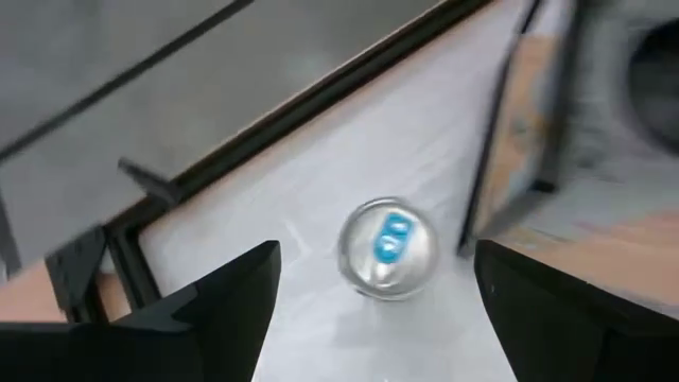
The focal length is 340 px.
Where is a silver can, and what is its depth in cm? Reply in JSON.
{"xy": [387, 237], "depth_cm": 18.1}
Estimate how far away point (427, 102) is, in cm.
34.4
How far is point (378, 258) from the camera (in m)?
0.181
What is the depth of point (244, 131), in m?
0.354
